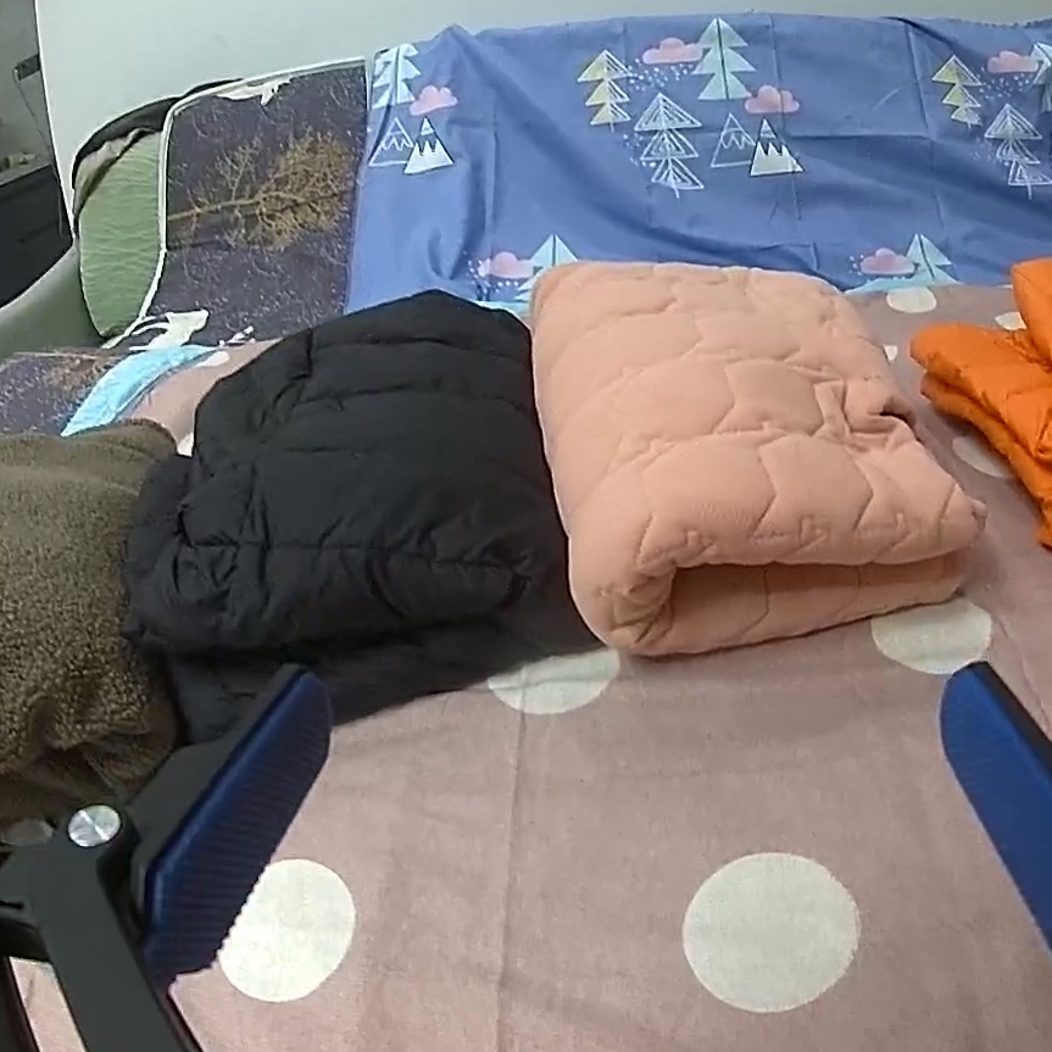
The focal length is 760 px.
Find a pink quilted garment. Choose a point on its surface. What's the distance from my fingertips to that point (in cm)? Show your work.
Where the fingertips would meet: at (631, 654), depth ≈ 13.1 cm
Pink quilted garment: at (742, 477), depth ≈ 34.4 cm
Forward = object depth - fingertip depth = 34.4 - 13.1 = 21.3 cm
Right of the fingertips ≈ 5.1 cm
Down from the fingertips ≈ -2.6 cm
Total distance = √(forward² + right² + down²) = √(21.3² + 5.1² + (-2.6)²) = 22.1 cm
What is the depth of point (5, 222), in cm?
217.9
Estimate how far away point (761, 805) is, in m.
0.304
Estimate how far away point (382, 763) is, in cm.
34.0
